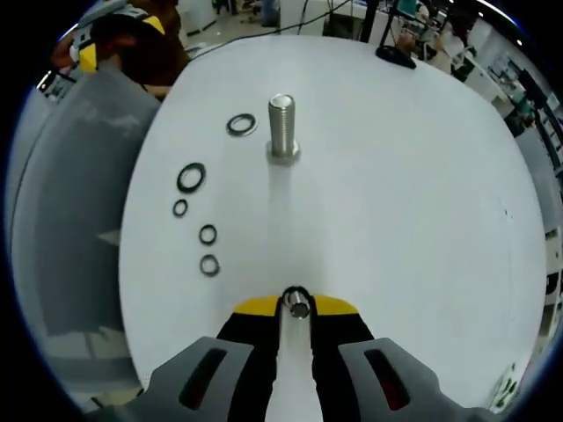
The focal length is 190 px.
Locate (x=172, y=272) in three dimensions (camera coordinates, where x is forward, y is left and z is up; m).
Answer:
(0.140, 0.105, -0.053)

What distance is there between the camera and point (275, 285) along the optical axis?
13.9 cm

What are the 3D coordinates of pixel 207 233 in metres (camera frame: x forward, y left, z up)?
(0.152, 0.071, -0.017)

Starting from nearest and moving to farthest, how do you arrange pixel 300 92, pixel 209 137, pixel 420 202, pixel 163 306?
pixel 163 306, pixel 420 202, pixel 209 137, pixel 300 92

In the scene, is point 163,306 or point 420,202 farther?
point 420,202

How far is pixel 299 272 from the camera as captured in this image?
0.14 metres

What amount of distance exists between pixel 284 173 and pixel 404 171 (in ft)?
0.43

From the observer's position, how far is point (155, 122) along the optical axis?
0.667 feet

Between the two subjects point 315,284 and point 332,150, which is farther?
point 332,150

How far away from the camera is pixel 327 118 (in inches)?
7.60

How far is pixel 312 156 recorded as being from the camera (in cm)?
17.6

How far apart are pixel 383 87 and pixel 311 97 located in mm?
140

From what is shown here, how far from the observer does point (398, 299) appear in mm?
132

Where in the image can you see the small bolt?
(299, 306)

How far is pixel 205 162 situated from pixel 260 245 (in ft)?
0.35

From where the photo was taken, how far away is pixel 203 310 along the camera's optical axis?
0.429 feet

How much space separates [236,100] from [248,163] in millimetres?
110

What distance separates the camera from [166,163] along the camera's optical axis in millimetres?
177
